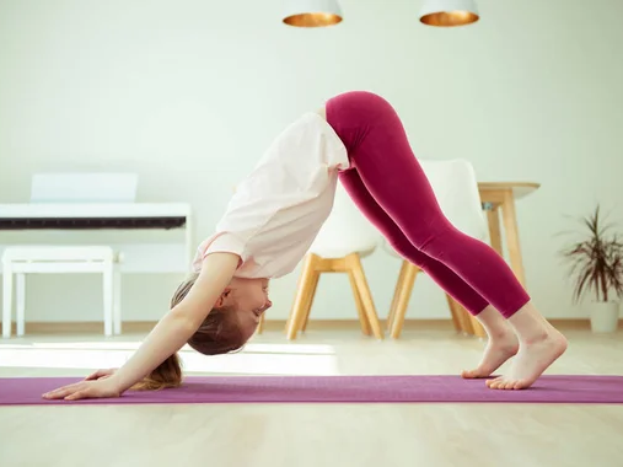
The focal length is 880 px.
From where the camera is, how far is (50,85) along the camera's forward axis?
599cm

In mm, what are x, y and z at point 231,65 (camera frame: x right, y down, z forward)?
(-544, -1143, 5986)

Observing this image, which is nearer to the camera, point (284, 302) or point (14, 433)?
point (14, 433)

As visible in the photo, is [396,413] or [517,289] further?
[517,289]

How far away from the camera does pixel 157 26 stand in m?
6.00

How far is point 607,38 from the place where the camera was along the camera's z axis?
5.98 m

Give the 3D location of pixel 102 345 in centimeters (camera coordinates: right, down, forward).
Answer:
(-97, 52, 410)

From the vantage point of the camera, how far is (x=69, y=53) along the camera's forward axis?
19.7 ft

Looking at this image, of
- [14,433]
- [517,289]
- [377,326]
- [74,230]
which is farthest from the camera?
[74,230]

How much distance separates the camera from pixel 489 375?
237cm

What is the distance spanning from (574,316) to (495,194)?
5.39 feet

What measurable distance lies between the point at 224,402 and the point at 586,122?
4.75 metres

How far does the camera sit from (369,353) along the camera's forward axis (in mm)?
3484

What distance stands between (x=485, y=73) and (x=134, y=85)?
2.40 meters

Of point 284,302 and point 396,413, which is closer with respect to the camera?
point 396,413

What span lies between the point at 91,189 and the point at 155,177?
1.64ft

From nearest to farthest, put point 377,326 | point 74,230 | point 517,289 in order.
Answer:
point 517,289, point 377,326, point 74,230

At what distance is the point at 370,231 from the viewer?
4366 mm

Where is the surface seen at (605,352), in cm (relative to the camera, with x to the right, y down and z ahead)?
(119, 48, 353)

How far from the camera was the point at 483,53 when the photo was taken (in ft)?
19.6

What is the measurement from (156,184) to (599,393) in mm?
4361

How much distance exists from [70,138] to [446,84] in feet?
8.44

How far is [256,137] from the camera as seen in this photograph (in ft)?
19.5
